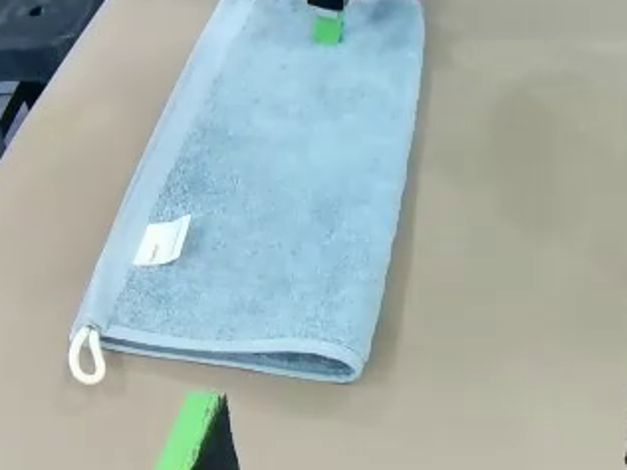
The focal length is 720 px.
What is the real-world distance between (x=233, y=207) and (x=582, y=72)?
30.0 cm

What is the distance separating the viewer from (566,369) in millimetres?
379

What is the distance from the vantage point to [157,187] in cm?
46.7

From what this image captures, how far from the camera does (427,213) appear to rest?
453mm

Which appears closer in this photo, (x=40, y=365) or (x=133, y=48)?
(x=40, y=365)

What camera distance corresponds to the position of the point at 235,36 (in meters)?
0.57

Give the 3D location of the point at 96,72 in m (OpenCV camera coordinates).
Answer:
(-0.176, -0.127, 0.551)

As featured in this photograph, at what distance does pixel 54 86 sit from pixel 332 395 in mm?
337

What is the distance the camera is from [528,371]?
38.0 centimetres

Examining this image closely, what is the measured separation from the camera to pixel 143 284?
1.386 feet

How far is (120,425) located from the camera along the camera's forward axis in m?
0.37

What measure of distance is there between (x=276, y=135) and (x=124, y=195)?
0.366 feet

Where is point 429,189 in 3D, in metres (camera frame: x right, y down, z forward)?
(0.075, -0.030, 0.464)

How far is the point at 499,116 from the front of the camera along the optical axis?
50.8cm

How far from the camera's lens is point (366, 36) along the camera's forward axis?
55.4cm

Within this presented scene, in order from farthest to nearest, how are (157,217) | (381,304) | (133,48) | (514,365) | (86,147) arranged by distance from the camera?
(133,48) > (86,147) > (157,217) > (381,304) > (514,365)

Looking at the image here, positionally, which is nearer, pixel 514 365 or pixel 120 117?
pixel 514 365

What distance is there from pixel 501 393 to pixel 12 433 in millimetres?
268

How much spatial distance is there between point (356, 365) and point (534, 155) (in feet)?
0.69

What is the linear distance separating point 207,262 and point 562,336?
213 millimetres

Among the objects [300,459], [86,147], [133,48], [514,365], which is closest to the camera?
[300,459]

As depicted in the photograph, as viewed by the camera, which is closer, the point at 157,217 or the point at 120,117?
the point at 157,217

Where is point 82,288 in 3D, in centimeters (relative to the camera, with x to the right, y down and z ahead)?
(-14.1, 3.3, 42.4)
